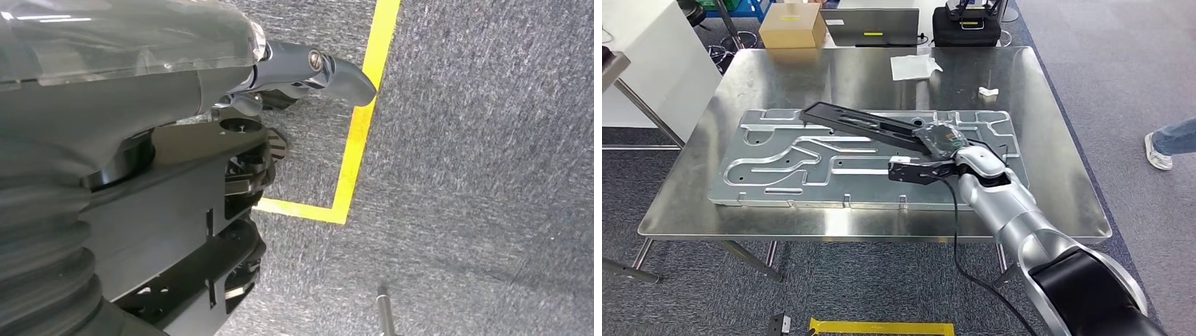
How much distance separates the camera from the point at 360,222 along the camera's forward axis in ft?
2.030

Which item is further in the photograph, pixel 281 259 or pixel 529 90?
pixel 281 259

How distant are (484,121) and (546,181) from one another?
0.178m

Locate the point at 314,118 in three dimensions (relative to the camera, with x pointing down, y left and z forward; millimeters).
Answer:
(-82, -29, 522)

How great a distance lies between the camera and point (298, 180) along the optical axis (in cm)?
58.4

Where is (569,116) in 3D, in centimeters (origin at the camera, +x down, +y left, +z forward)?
(-8.0, -43.8, 48.3)

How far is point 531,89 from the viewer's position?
468 millimetres

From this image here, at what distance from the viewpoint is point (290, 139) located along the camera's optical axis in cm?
54.5

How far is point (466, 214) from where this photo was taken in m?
0.588

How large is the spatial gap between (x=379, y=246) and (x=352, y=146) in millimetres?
245

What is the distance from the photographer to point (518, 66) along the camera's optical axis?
0.454 meters

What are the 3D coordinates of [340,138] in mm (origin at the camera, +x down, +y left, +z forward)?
(-50, -75, 535)

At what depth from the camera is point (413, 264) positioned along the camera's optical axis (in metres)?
0.662

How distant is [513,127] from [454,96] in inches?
4.66

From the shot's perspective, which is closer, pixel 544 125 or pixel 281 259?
pixel 544 125

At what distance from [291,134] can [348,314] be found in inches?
19.90

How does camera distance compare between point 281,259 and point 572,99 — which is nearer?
point 572,99

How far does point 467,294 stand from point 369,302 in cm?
22.6

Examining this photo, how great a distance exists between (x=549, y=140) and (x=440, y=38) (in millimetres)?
265

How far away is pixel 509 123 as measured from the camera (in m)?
0.496

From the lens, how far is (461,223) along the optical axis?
60.0 centimetres
